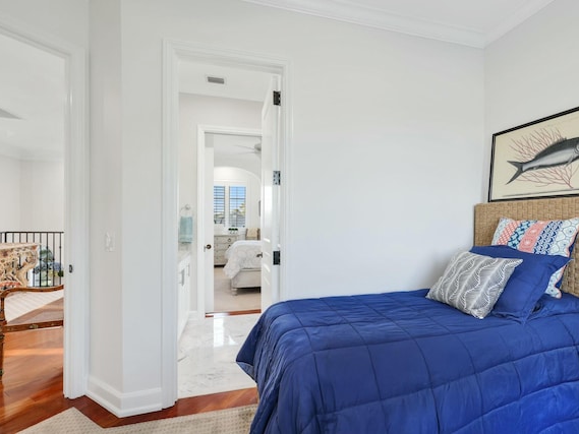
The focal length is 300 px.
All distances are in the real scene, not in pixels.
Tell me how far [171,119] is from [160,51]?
0.41 metres

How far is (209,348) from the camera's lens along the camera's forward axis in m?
2.85

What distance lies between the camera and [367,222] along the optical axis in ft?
7.12

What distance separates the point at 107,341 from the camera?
1.97 m

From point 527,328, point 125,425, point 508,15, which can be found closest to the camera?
point 527,328

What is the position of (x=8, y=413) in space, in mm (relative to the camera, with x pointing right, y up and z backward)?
(-1700, -1193, -1924)

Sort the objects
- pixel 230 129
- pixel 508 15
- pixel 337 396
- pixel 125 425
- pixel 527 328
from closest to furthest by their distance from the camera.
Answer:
pixel 337 396 < pixel 527 328 < pixel 125 425 < pixel 508 15 < pixel 230 129

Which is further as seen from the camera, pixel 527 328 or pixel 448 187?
pixel 448 187

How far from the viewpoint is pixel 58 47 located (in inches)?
75.6

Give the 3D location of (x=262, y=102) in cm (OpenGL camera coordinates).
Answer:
(-33, 142, -377)

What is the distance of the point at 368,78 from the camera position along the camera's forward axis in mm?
2169

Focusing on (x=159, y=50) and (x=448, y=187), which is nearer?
(x=159, y=50)

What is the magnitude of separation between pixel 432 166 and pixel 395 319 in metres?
1.34

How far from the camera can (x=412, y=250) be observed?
225cm

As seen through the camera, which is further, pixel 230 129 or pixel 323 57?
pixel 230 129

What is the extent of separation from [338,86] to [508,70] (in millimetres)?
1330

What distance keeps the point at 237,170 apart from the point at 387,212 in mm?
7361

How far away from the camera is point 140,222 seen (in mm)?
1891

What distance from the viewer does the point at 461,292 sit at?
63.2 inches

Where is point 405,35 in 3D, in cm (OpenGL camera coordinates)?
(87, 137, -224)

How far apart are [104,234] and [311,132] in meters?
1.50

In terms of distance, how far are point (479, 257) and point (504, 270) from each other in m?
0.18

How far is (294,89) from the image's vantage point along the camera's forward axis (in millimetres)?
2045
